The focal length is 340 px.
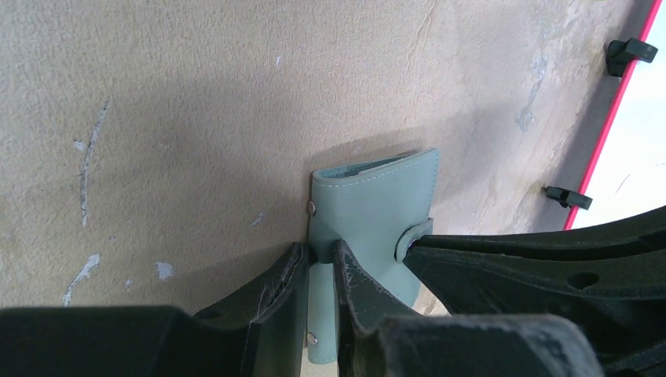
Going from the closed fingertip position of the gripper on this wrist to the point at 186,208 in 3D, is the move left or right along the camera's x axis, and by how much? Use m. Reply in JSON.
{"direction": "left", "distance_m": 0.043}

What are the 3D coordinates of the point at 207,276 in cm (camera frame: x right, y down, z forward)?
(-4.9, 3.2, 12.6)

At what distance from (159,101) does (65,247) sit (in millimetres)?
48

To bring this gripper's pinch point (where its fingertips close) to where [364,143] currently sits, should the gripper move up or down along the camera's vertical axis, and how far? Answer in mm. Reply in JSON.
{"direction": "up", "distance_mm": 47}

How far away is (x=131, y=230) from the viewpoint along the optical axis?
10.3 centimetres

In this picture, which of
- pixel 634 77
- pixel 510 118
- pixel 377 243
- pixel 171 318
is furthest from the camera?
pixel 634 77

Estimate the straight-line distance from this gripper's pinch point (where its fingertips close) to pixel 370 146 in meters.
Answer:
0.053

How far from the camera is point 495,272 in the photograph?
0.461 ft

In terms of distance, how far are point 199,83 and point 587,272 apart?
0.143 metres

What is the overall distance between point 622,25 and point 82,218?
0.476 m

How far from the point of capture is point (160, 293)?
116 millimetres

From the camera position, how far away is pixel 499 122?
9.47 inches

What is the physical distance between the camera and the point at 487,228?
0.959 ft

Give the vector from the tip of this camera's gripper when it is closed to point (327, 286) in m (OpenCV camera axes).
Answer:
(0.003, 0.020, 0.012)

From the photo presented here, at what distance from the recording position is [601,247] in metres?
0.126

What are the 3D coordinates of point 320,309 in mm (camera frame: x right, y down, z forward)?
(-8, 57, 165)

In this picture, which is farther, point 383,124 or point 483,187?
point 483,187

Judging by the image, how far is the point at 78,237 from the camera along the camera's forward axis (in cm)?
9.4

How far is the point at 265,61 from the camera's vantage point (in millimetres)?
113

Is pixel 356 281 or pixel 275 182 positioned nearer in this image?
pixel 356 281

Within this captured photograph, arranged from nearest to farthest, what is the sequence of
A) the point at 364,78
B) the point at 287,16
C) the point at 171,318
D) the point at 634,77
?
the point at 171,318, the point at 287,16, the point at 364,78, the point at 634,77

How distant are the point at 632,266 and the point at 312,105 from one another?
122mm

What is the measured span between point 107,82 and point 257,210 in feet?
0.209

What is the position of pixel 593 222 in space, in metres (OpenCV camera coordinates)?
(0.266, 0.032, 0.348)

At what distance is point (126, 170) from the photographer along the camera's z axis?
0.316 ft

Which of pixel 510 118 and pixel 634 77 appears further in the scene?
pixel 634 77

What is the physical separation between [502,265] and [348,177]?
7.5 centimetres
